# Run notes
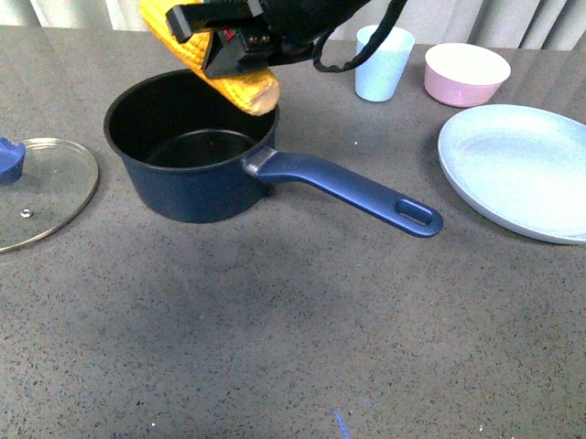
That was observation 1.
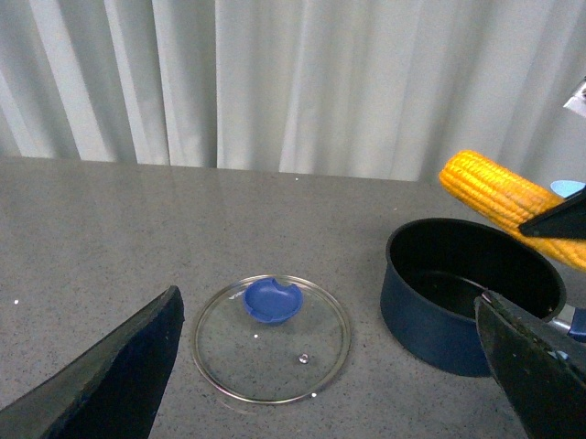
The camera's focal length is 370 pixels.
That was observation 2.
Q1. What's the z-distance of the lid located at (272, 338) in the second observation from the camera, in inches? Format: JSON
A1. {"result_in": 15.4}

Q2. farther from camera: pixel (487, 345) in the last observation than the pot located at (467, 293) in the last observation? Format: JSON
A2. {"result": false}

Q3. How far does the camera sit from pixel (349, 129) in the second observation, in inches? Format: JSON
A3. {"result_in": 27.8}

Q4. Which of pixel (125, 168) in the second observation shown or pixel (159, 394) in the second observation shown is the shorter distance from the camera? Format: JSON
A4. {"result": "pixel (159, 394) in the second observation shown"}

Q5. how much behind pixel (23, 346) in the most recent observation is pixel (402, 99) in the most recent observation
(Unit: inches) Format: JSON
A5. {"result_in": 10.5}

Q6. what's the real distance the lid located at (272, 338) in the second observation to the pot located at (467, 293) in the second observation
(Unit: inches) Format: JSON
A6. {"result_in": 9.8}

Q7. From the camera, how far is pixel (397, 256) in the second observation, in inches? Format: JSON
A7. {"result_in": 17.1}

